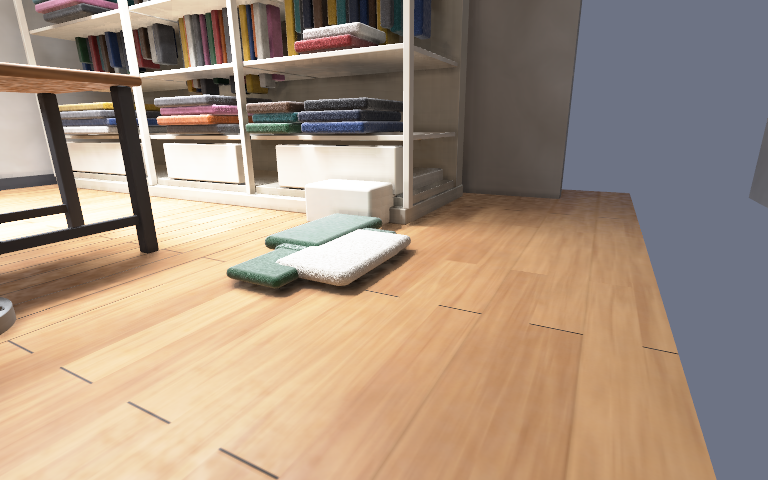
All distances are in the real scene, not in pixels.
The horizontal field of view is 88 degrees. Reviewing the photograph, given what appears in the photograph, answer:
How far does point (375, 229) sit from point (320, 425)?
116.8 centimetres

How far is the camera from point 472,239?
1.884 metres

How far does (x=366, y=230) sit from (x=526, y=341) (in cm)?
95.1

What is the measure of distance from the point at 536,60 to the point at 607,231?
137.1 cm

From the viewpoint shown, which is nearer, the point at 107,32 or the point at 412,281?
the point at 412,281

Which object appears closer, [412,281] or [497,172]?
[412,281]

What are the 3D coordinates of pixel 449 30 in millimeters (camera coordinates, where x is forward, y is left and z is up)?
(2600, -423, 1354)

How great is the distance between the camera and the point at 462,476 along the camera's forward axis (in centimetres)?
61.8

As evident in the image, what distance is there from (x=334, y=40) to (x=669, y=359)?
2019mm

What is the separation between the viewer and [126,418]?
29.55 inches

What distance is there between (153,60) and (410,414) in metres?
3.728

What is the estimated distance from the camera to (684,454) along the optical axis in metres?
0.653

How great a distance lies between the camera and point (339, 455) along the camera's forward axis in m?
0.660

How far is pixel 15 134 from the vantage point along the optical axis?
12.090ft

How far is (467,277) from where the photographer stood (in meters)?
1.418

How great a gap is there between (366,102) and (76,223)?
5.132 feet

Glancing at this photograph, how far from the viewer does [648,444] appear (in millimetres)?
674

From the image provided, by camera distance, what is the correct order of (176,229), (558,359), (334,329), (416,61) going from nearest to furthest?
(558,359), (334,329), (176,229), (416,61)

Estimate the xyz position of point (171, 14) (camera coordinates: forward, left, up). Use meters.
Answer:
(2.951, 1.558, 1.653)

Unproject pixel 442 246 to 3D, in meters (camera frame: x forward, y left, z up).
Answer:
(1.782, -0.259, -0.029)

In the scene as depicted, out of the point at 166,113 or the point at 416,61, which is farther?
the point at 166,113

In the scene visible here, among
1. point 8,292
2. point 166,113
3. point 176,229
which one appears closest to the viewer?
point 8,292

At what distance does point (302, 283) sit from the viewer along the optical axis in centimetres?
138.4
